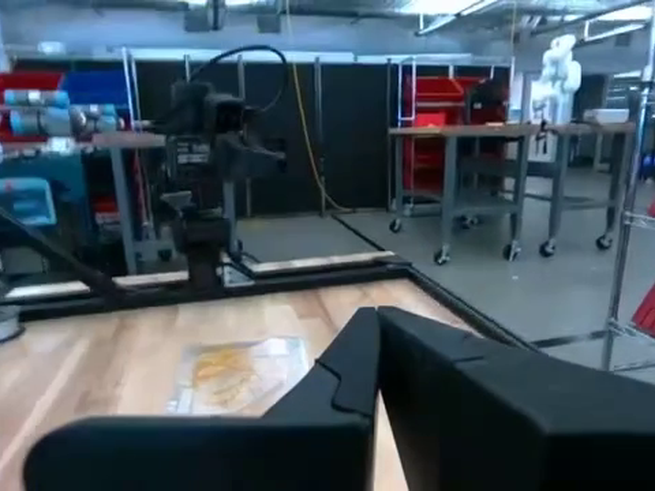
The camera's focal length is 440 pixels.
- nearer item, the spot at pixel [412, 299] vs the spot at pixel [545, 87]: the spot at pixel [412, 299]
- nearer the camera, the spot at pixel [238, 336] or the spot at pixel [15, 280]: the spot at pixel [238, 336]
- the spot at pixel [111, 311] depth from viewpoint: 711mm
